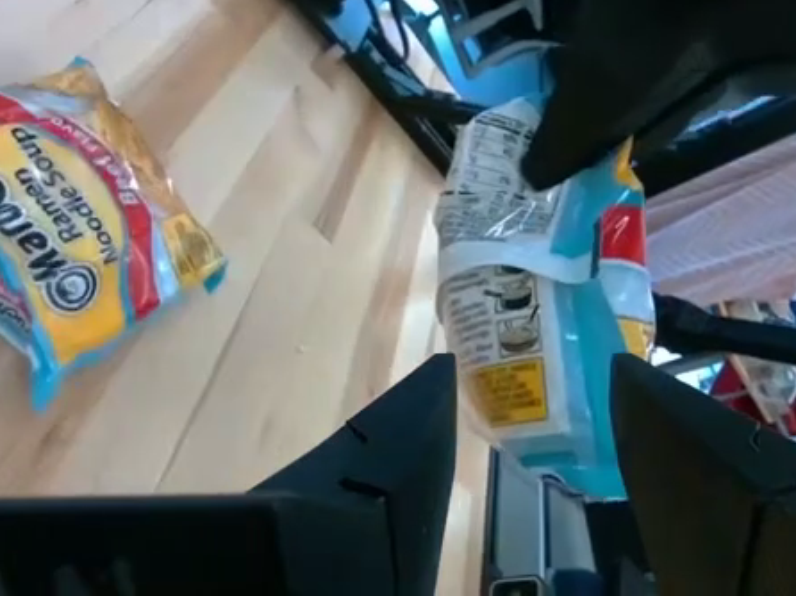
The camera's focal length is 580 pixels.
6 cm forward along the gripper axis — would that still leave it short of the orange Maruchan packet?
Yep.

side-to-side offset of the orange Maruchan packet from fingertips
About 18.9 cm to the left.

